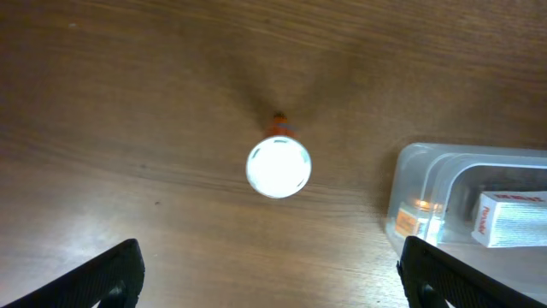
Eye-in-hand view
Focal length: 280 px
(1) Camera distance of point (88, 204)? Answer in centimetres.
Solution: 30.7 centimetres.
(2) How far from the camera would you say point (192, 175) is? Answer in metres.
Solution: 0.297 metres.
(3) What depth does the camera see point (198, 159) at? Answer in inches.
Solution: 11.5 inches.
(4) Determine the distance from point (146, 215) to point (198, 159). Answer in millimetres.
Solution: 90 millimetres.
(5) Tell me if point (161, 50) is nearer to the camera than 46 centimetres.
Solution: Yep.
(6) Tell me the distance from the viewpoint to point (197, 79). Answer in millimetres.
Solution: 275 millimetres.
